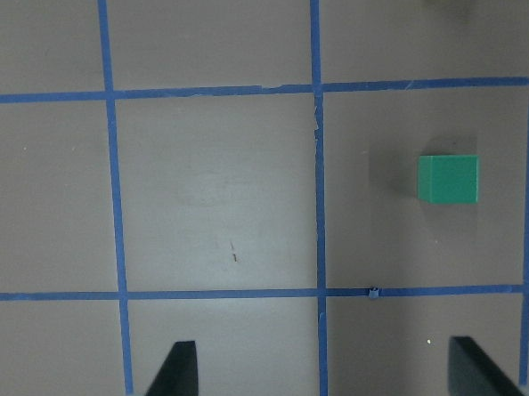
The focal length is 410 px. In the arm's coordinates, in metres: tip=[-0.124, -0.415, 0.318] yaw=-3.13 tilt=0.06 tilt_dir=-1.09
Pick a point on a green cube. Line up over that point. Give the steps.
Green cube: at (448, 178)
Where the gripper would land: (307, 231)
Error right in the picture: about 0.144 m
Error up in the picture: about 0.059 m
Picture right, in the arm's axes = (cos(yaw), sin(yaw)) = (cos(-3.13), sin(-3.13)) = (-1.000, -0.012)
Picture up, in the arm's axes = (-sin(yaw), cos(yaw)) = (0.012, -1.000)
Move = error right * picture right + error up * picture up = 0.144 * (-1.000, -0.012) + 0.059 * (0.012, -1.000) = (-0.143, -0.061) m
New position = tip + move = (-0.124, -0.415) + (-0.143, -0.061) = (-0.267, -0.476) m
Distance to move = sqrt((-0.143)^2 + (-0.061)^2) = 0.155 m
Lined up before the move (within 0.02 m)? 0.155 >= 0.02, so no
